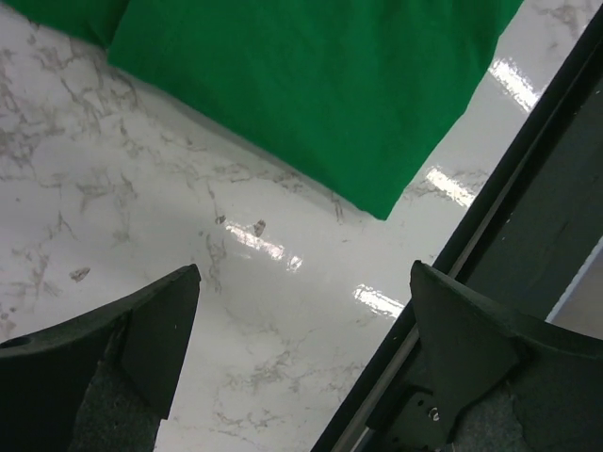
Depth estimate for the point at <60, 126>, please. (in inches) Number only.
7
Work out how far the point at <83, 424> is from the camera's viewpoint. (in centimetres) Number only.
7
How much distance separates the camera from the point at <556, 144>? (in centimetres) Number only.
29
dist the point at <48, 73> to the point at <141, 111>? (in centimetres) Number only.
4
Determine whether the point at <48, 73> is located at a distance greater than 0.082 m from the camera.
Yes.
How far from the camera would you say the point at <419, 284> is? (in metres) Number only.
0.14
